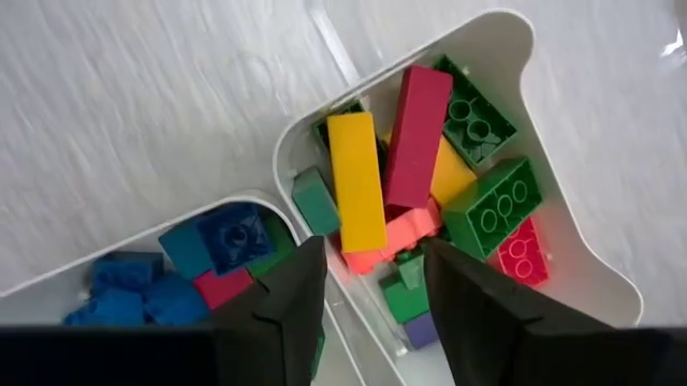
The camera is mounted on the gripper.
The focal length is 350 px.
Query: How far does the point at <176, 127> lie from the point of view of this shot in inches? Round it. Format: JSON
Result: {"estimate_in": 9}
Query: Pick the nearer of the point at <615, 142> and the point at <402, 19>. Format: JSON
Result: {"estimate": "point at <402, 19>"}
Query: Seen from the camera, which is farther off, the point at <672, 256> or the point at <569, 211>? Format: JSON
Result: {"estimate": "point at <672, 256>"}
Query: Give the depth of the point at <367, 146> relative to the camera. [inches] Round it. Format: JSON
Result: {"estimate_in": 8}
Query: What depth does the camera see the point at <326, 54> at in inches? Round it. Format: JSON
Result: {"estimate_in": 9}
